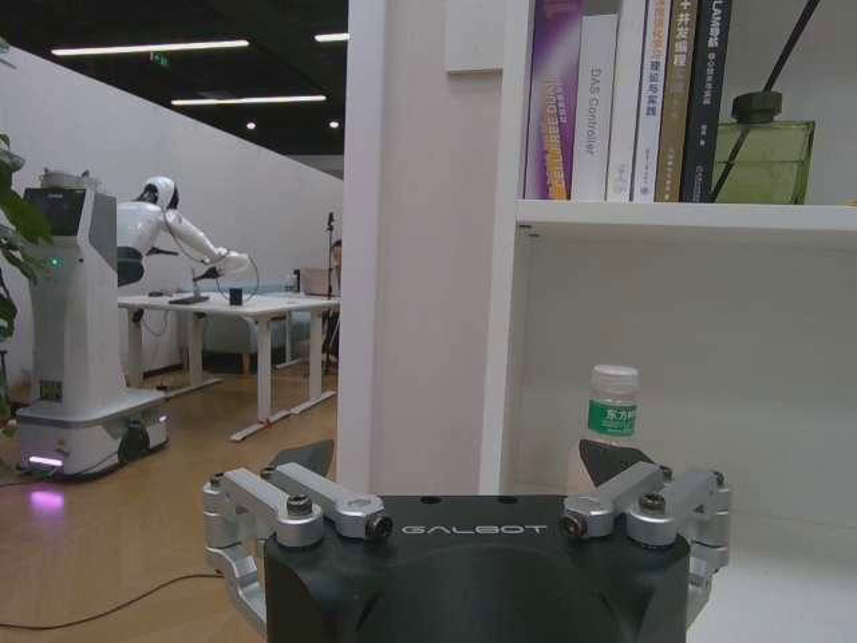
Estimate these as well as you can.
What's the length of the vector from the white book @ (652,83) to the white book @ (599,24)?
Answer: 7.2 cm
